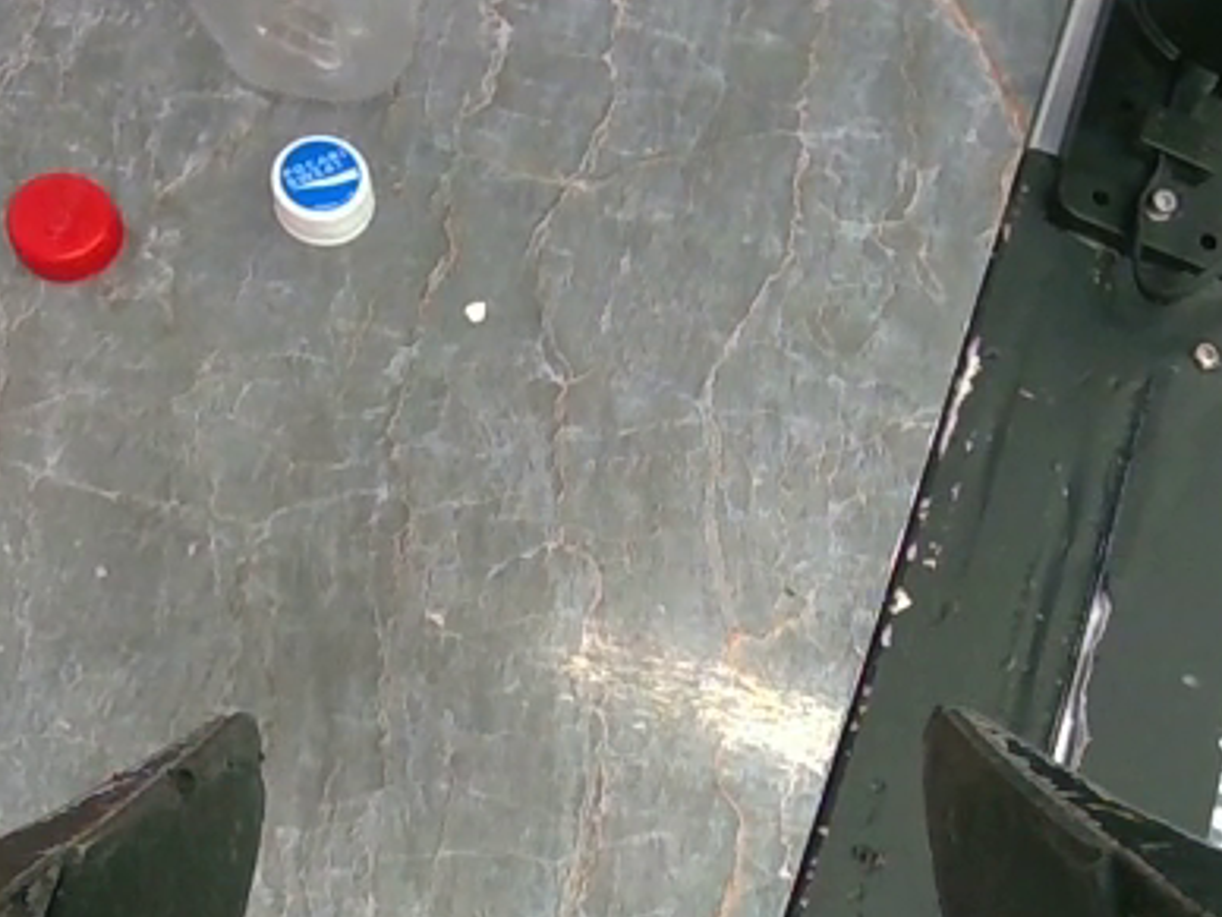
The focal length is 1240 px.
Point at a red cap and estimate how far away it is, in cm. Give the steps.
Position in the image: (67, 234)
Opposite edges: (40, 177), (90, 276)
Size in the image = √((90 − 40)² + (276 − 177)²) = 111 px
Physical size ≈ 3.3 cm
Distance = focal length × physical size ÷ size in the image = 1240 × 3.3 ÷ 111 = 36.9 cm
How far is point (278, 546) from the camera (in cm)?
35.9
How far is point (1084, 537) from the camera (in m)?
0.391
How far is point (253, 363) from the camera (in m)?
0.372
